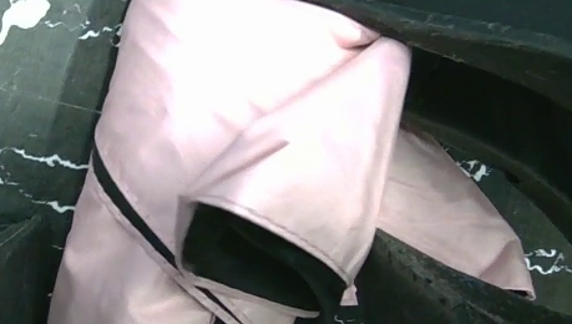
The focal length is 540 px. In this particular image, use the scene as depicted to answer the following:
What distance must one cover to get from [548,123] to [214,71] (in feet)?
0.29

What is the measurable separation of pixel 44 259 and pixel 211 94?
0.227ft

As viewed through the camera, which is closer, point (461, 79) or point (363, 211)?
point (363, 211)

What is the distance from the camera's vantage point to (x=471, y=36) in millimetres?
113

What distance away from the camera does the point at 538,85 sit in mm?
115

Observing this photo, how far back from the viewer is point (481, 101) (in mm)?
155

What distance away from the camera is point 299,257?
11.5cm

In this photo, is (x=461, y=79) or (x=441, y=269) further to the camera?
(x=461, y=79)

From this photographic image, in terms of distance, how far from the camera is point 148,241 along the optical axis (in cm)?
12.0

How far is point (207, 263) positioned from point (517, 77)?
7.4 centimetres

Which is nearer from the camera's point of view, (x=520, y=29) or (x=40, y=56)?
(x=520, y=29)

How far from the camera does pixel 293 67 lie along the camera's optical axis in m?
0.12

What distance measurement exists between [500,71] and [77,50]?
0.11 metres

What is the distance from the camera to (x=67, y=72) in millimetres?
145

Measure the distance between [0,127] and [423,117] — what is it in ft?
0.38

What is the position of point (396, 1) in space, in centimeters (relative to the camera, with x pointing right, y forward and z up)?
(2.3, 12.0, 3.4)

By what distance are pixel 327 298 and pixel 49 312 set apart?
7.2cm

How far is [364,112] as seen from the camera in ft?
0.38

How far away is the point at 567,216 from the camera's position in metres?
0.15

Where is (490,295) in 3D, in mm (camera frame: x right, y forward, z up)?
(35, 101, -24)

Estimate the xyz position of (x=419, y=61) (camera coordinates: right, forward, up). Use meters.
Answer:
(0.037, 0.159, 0.028)
